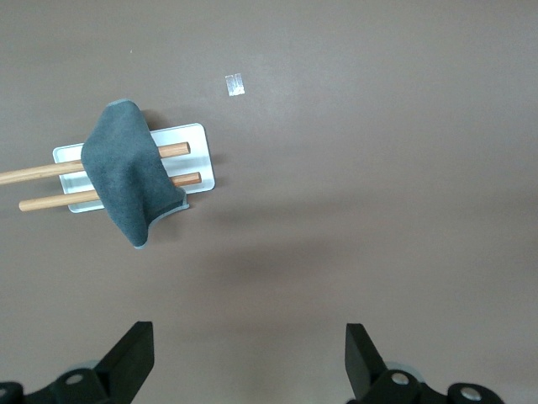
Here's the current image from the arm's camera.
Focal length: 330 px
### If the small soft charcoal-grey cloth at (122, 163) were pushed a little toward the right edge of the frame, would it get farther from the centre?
no

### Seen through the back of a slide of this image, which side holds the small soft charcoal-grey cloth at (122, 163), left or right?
right

